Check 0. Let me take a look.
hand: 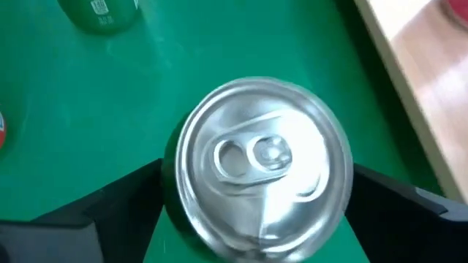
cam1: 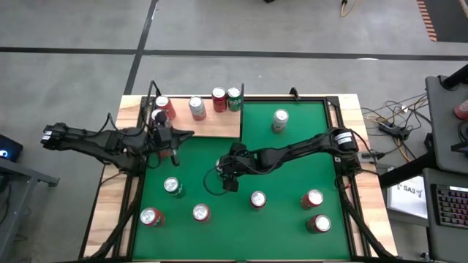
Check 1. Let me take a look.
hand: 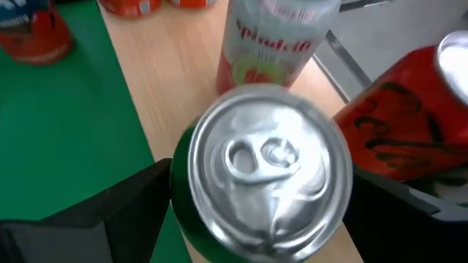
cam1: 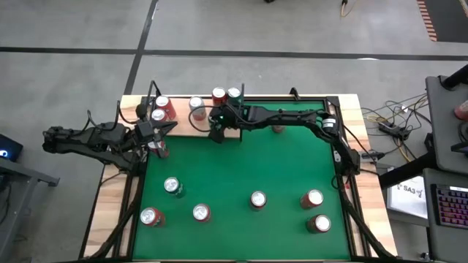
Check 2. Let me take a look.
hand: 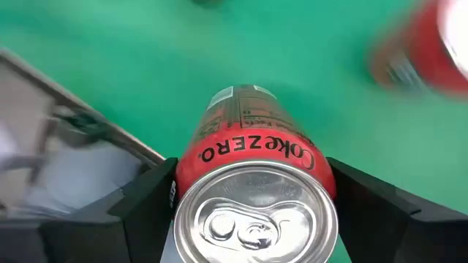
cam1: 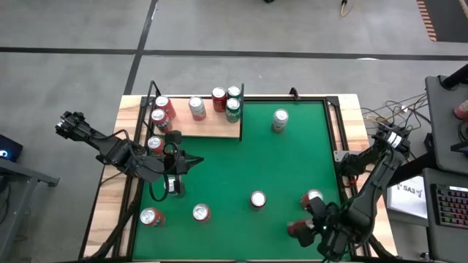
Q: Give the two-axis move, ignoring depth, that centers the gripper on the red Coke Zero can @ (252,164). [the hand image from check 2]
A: 0.4 centimetres left, 2.1 centimetres up
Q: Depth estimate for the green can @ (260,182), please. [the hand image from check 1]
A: around 7.2 centimetres
